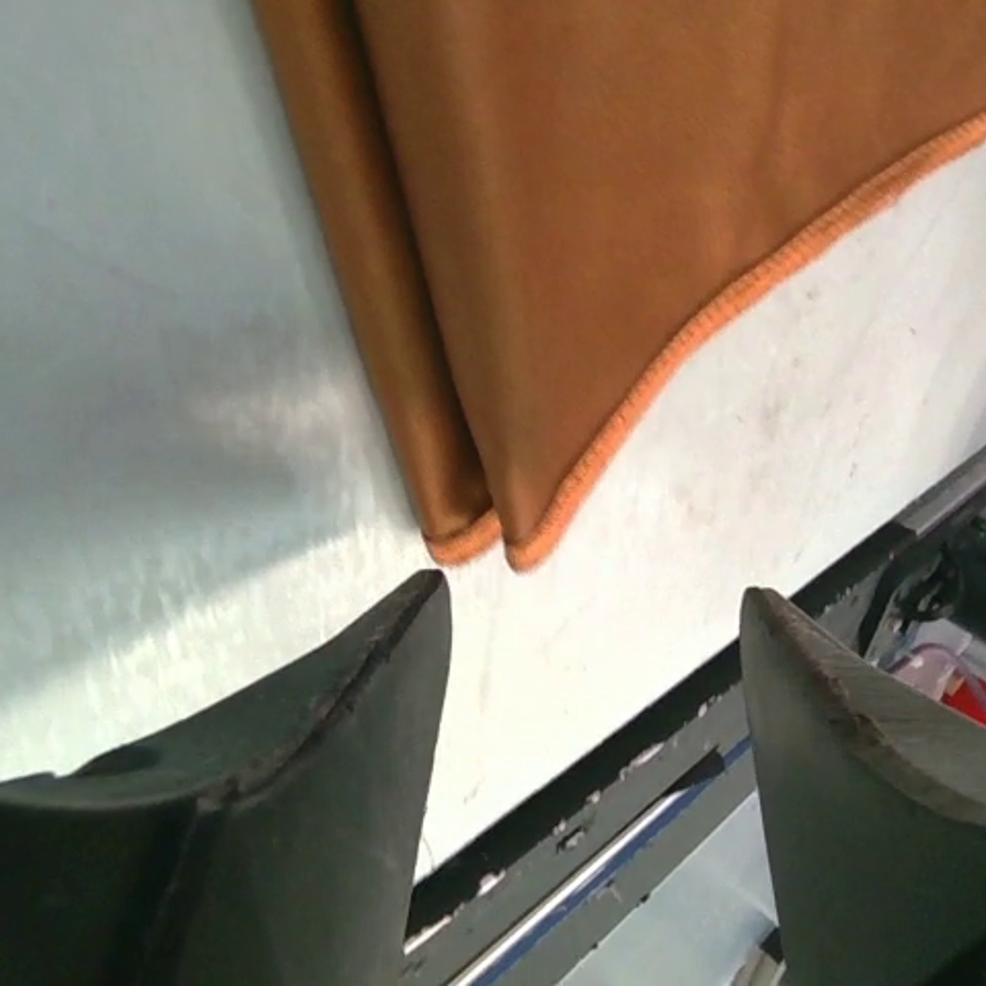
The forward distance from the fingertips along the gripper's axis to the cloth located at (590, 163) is 55 millimetres.
